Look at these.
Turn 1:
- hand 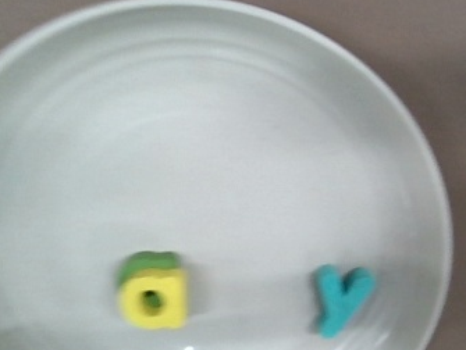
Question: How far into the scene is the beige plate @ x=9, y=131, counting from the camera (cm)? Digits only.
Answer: 20.4

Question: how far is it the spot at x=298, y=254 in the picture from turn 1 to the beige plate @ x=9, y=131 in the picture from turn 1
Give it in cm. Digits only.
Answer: 12.1

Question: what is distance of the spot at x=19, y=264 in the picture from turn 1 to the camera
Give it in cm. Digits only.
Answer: 22.4

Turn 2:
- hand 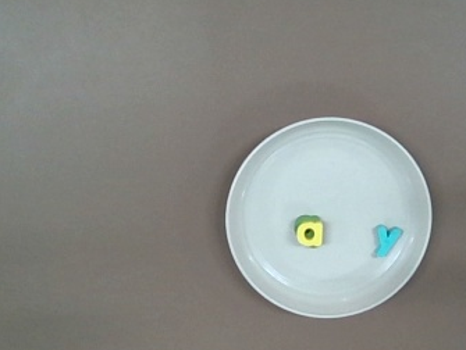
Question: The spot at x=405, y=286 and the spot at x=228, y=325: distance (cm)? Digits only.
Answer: 18.9

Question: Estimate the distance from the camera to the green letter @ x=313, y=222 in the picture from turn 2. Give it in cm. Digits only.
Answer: 51.6

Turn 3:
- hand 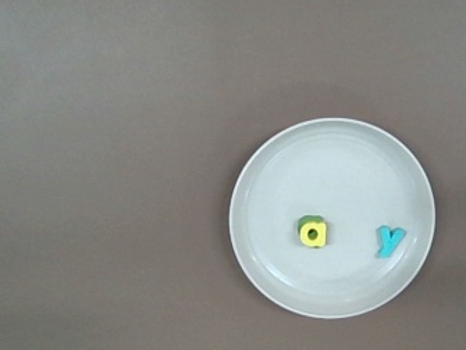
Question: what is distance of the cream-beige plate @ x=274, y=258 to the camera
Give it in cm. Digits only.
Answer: 53.8

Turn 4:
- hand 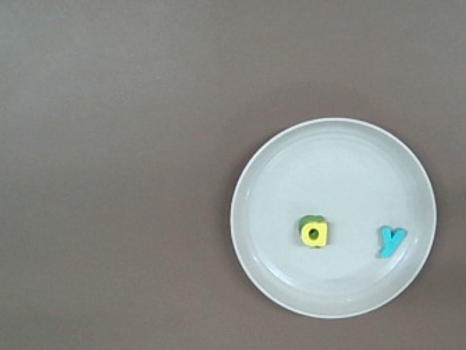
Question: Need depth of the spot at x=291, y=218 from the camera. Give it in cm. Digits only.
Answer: 53.3

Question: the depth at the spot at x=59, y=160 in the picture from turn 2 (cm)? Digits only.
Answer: 55.2

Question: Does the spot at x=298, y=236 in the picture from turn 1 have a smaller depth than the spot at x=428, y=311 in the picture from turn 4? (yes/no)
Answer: Yes

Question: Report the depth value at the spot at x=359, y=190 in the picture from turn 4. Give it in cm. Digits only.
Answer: 52.3

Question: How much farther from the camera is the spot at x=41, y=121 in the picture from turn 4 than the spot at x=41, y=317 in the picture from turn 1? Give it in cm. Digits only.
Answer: 31.7

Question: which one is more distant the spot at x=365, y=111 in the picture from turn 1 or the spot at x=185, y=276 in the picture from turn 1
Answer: spot at x=185, y=276 in the picture from turn 1

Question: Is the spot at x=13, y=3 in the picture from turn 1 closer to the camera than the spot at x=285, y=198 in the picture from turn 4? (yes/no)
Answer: Yes

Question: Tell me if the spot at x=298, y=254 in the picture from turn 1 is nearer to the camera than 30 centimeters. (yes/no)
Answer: Yes

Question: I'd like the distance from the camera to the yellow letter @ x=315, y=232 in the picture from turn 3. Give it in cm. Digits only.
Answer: 52.4

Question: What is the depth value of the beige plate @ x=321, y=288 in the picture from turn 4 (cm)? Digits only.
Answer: 53.8

